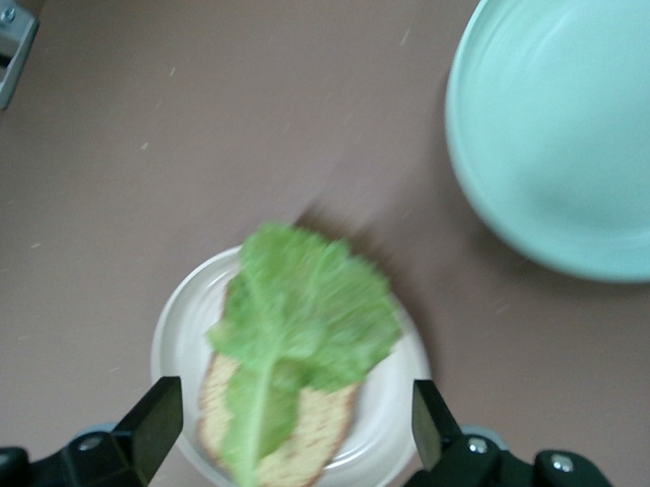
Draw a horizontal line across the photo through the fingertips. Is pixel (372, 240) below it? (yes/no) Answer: no
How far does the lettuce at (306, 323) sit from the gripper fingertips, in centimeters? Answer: roughly 8.2 cm
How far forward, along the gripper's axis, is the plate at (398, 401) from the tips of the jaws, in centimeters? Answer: roughly 9.9 cm
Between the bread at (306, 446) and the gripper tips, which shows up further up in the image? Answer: the gripper tips
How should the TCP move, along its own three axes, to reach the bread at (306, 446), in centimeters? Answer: left 0.3 cm, down 9.6 cm, forward 10.3 cm
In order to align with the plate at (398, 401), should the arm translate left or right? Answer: right
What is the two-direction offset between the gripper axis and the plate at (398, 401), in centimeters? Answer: right 6.1 cm, down 6.0 cm
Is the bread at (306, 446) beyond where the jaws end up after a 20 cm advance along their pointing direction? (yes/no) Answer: no
